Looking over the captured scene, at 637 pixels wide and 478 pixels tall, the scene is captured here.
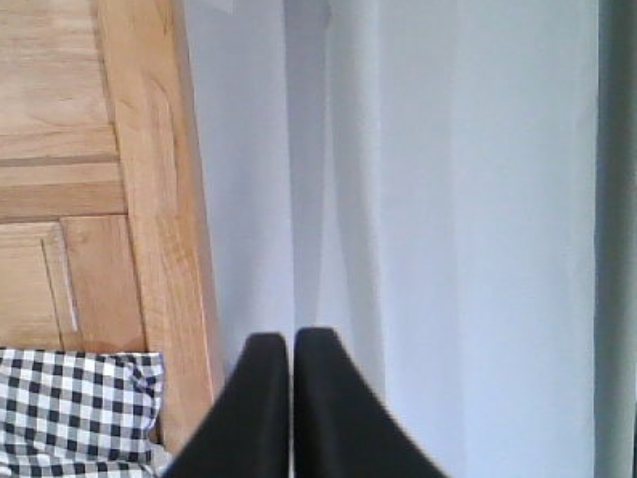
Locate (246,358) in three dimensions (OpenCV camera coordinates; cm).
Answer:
(-1.0, 1.6, 10.8)

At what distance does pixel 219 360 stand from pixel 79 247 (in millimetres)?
171

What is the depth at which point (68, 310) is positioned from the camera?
744mm

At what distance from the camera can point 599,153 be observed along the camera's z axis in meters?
0.890

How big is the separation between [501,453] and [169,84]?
548mm

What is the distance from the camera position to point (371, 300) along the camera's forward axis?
82.3 centimetres

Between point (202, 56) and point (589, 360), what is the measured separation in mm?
519

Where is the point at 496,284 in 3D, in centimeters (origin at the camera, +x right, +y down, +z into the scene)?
(18.8, 4.8, 85.7)

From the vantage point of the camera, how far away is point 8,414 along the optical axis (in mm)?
698

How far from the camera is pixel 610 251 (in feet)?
3.104

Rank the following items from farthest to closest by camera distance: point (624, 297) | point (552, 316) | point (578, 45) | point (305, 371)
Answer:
point (624, 297), point (552, 316), point (578, 45), point (305, 371)

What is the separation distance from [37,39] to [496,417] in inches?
24.20

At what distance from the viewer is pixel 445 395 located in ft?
2.917

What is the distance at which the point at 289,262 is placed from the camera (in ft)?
2.879

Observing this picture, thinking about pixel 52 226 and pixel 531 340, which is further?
pixel 531 340

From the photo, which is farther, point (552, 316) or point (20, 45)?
point (552, 316)

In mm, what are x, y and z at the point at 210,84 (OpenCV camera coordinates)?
(-111, -160, 814)

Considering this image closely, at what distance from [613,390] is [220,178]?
0.555 meters

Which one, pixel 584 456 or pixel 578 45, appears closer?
pixel 578 45

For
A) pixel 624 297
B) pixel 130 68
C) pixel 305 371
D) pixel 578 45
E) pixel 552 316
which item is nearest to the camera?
pixel 305 371

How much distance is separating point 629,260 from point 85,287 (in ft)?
1.998

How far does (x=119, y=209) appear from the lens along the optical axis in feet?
2.329

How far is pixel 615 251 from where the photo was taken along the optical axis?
94.4 centimetres
